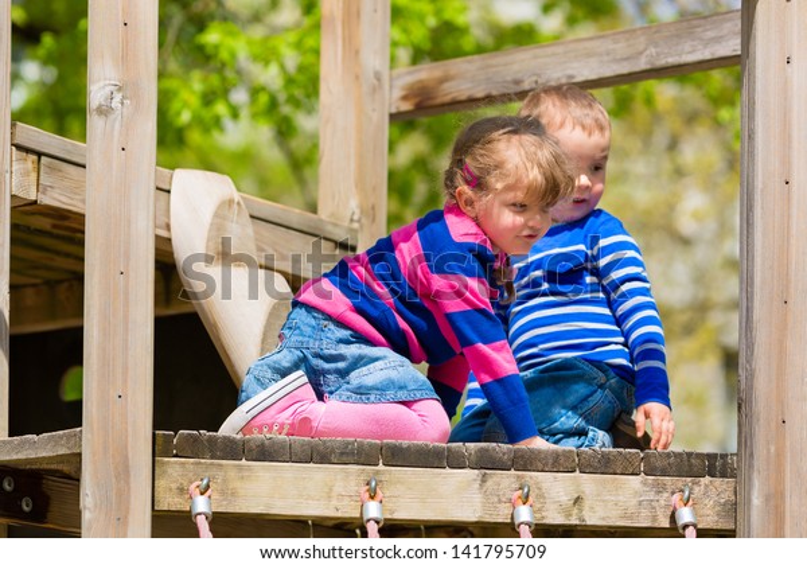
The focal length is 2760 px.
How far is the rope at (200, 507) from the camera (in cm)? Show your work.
Opposite edges: (199, 480), (203, 538)
Actual size ≈ 14.5 cm
Size in pixels = √((203 - 199)² + (538 - 480)²) = 58 px
Distance from the camera = focal length × actual size / size in pixels = 2760 × 14.5 / 58 = 690.0 cm
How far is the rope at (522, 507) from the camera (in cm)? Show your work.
Opposite edges: (522, 484), (524, 538)
Actual size ≈ 14.5 cm
Size in pixels = √((524 - 522)² + (538 - 484)²) = 54 px
Distance from the camera = focal length × actual size / size in pixels = 2760 × 14.5 / 54 = 741.1 cm
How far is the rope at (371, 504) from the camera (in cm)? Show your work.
Opposite edges: (372, 477), (371, 538)
Actual size ≈ 15.9 cm
Size in pixels = √((372 - 371)² + (538 - 477)²) = 61 px
Distance from the camera = focal length × actual size / size in pixels = 2760 × 15.9 / 61 = 719.4 cm
